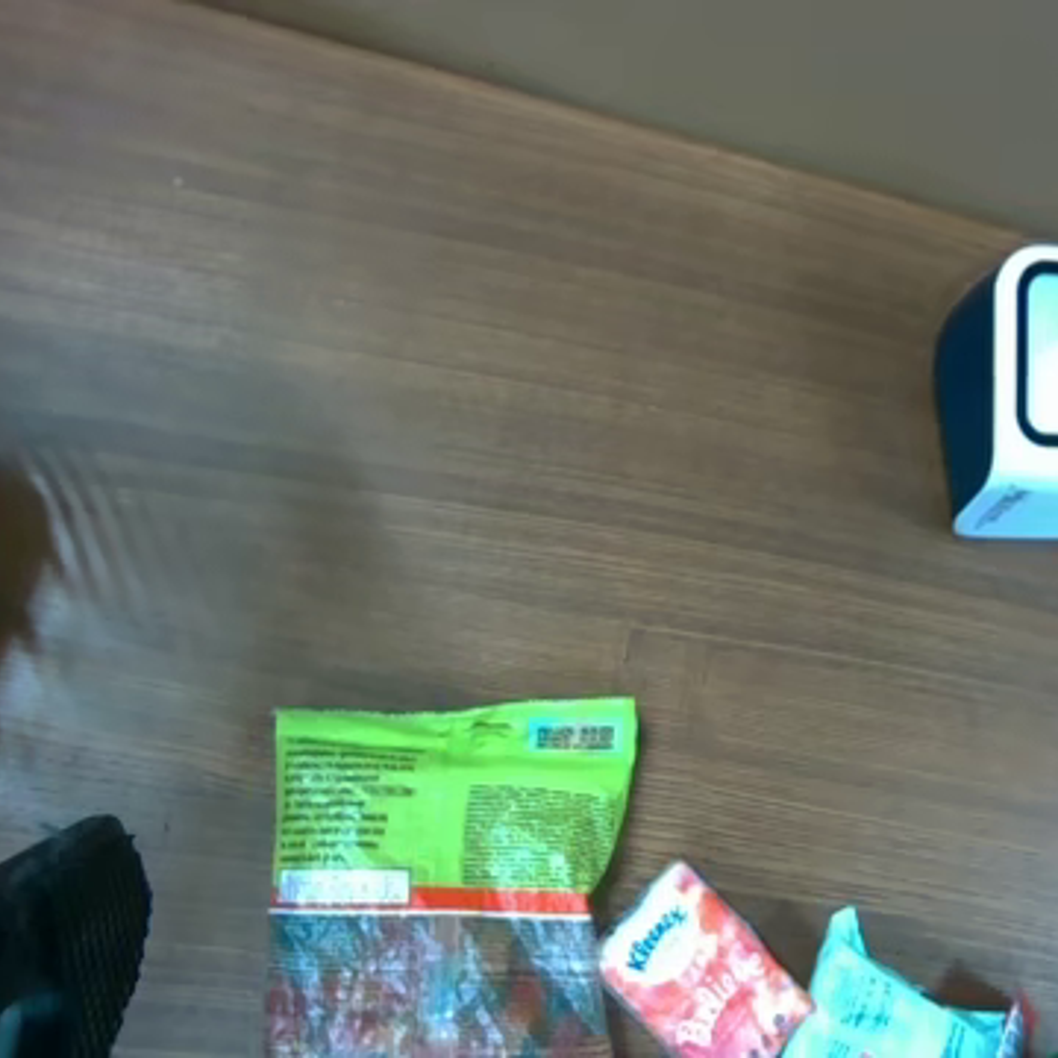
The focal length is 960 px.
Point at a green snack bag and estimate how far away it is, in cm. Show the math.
Location: (451, 809)
Edge pixels: (274, 878), (598, 878)
Size in pixels = 598 − 274 = 324 px
Real size ≈ 12.0 cm
Distance from the camera = focal length × real size ÷ size in pixels = 960 × 12.0 ÷ 324 = 35.6 cm
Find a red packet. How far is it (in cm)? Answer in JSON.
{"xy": [697, 980], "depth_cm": 35.5}
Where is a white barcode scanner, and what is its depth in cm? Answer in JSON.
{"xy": [1050, 342], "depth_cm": 43.0}
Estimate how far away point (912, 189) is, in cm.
54.4
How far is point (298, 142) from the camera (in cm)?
48.4
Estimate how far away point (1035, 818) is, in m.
0.436
